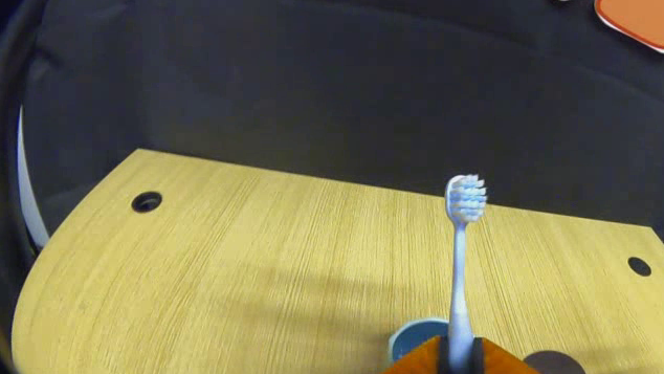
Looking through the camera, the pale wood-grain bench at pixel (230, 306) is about 38 cm away.
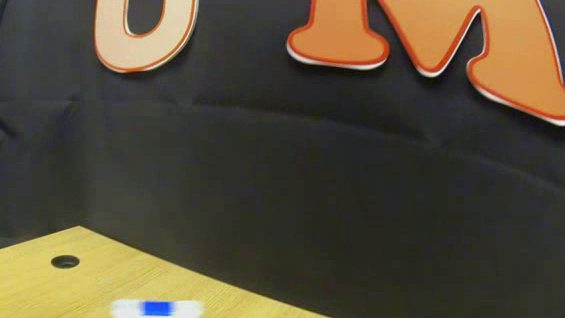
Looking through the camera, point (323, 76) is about 38 cm away.
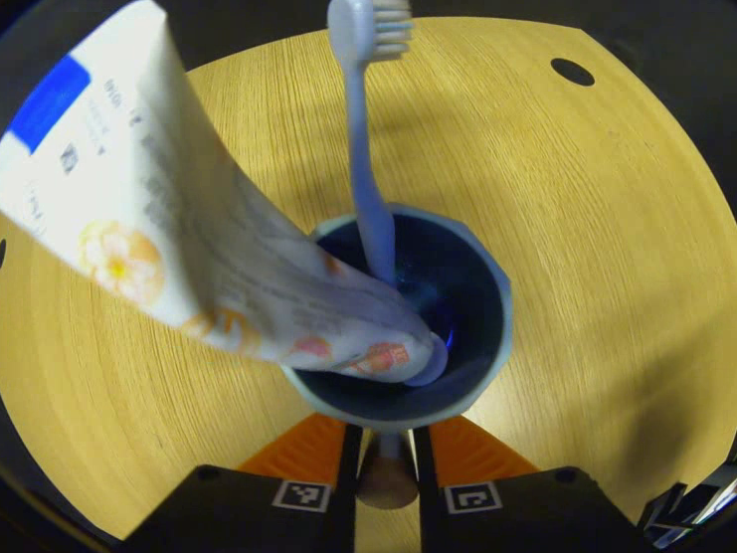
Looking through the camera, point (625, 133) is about 21 cm away.
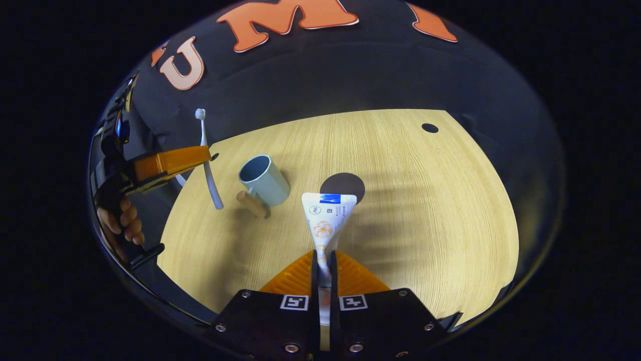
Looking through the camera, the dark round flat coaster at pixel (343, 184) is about 32 cm away.
